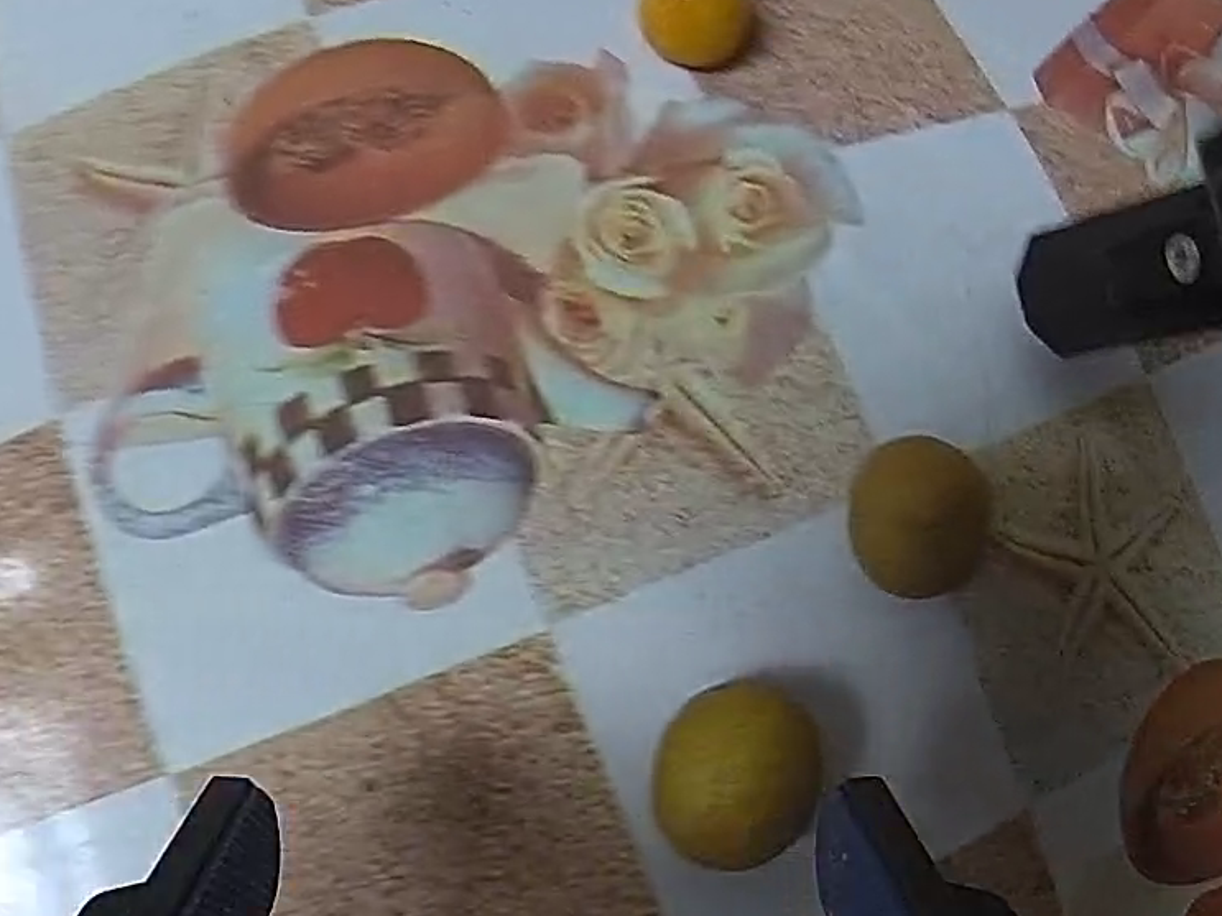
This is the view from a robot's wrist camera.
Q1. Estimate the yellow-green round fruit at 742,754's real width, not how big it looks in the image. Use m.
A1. 0.024

